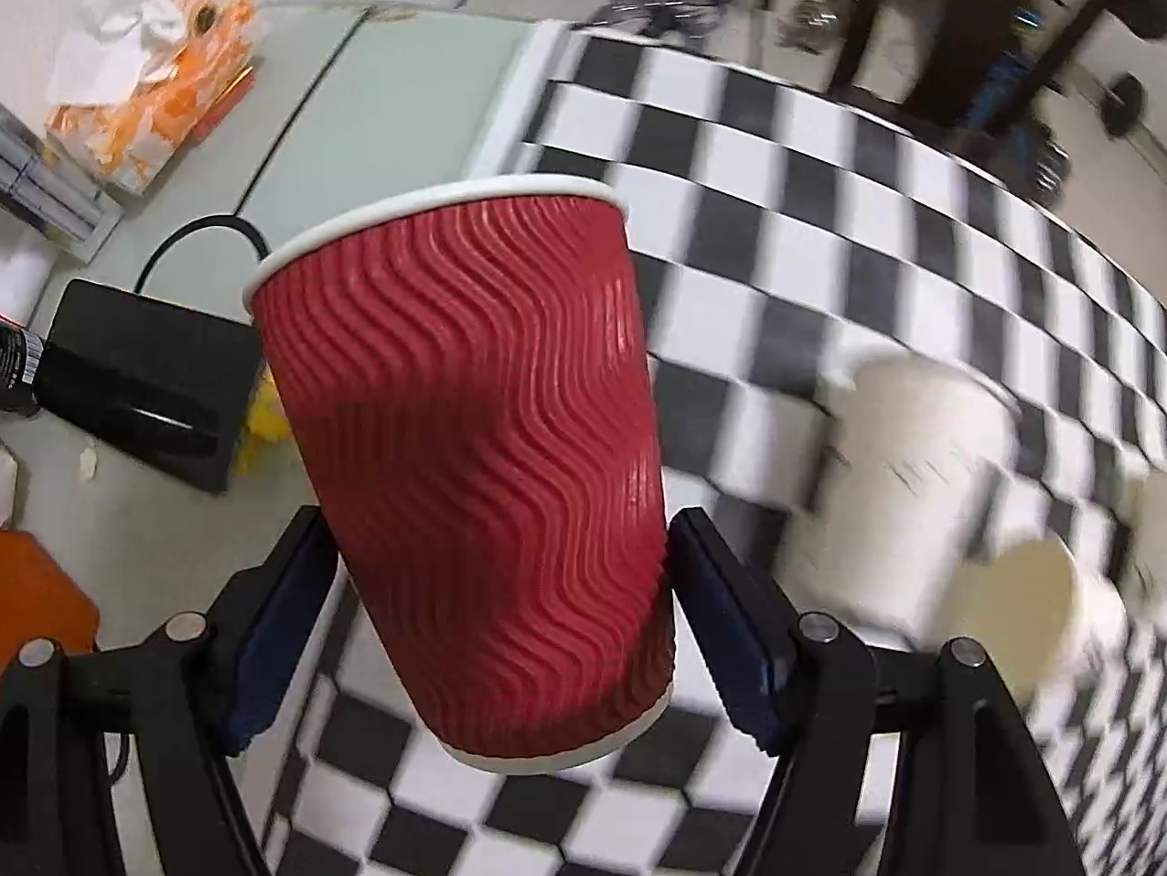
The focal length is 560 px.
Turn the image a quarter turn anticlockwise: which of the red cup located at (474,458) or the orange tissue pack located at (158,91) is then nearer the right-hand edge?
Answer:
the red cup
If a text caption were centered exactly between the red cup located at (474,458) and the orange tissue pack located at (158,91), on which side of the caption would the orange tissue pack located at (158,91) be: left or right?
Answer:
left
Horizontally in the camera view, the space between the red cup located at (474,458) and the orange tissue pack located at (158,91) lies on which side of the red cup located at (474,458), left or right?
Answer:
left
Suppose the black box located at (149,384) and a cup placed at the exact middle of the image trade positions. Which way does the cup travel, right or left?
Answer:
left
